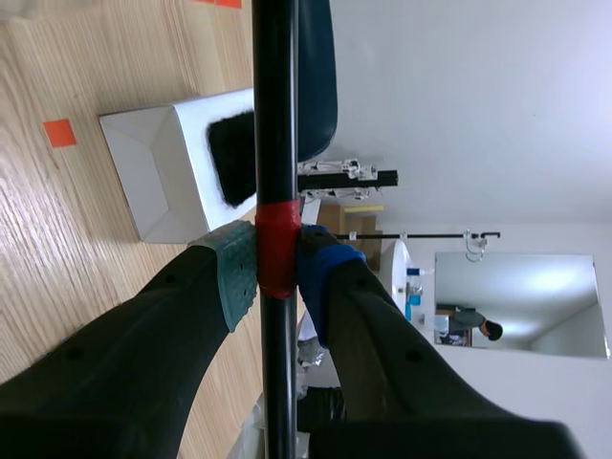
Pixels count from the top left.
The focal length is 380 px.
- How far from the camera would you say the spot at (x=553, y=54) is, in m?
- approximately 1.28m
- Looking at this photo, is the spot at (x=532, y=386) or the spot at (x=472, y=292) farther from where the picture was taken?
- the spot at (x=472, y=292)
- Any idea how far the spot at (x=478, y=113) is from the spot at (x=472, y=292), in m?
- approximately 1.18m
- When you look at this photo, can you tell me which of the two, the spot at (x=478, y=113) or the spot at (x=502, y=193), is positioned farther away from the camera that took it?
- the spot at (x=502, y=193)
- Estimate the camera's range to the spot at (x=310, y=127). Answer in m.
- approximately 0.66m
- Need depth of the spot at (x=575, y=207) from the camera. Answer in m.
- approximately 1.99m
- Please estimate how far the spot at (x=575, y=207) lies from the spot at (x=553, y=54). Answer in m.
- approximately 1.04m
